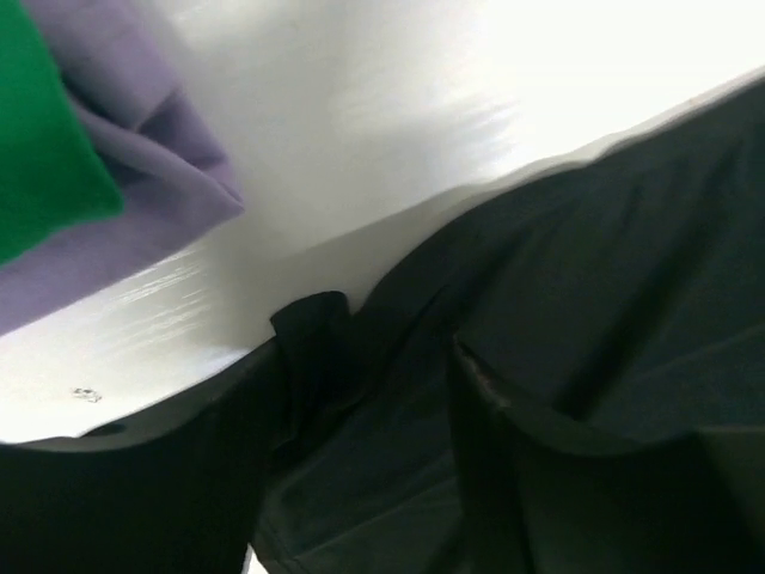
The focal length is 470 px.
the lavender shirt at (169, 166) L/R of the gripper = left
estimated depth of the lavender shirt (centimetres) = 9.2
